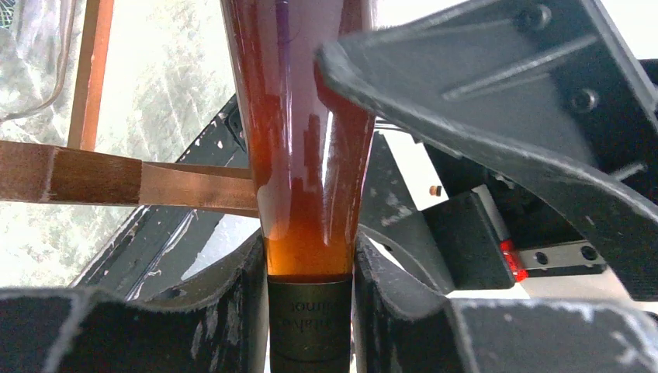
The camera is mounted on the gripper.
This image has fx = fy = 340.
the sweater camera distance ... not in this picture
